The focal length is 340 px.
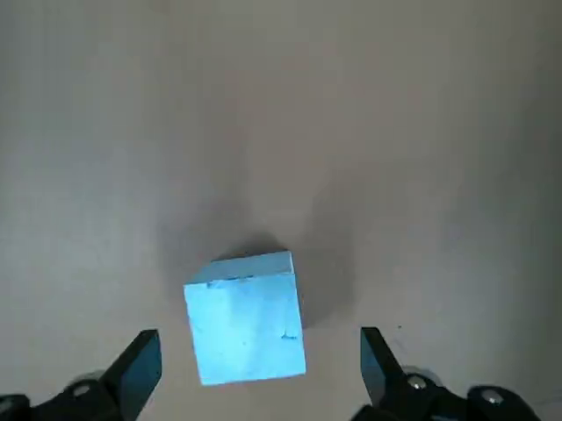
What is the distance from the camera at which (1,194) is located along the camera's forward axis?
9.52 inches

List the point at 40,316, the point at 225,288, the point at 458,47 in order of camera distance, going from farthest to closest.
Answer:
the point at 40,316, the point at 458,47, the point at 225,288

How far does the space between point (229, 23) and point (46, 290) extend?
9.12 inches

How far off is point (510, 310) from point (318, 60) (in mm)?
222

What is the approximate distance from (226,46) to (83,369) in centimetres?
25.8

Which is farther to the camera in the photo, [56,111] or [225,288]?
[56,111]

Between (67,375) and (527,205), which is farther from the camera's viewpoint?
(67,375)

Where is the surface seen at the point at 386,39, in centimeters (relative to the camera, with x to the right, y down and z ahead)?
(7.0, -11.5, 22.5)

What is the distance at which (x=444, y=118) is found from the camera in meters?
0.229

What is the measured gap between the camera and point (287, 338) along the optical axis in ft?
0.623

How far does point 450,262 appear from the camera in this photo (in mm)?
239

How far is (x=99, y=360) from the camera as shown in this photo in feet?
0.828

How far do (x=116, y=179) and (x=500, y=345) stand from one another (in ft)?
0.984

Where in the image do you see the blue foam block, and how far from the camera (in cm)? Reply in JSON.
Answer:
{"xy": [246, 317], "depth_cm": 19.0}

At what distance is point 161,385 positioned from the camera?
0.254m

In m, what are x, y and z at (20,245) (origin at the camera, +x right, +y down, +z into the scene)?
(-0.190, 0.024, 0.245)

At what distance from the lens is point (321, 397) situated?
252mm

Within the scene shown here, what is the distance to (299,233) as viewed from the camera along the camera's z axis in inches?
9.43
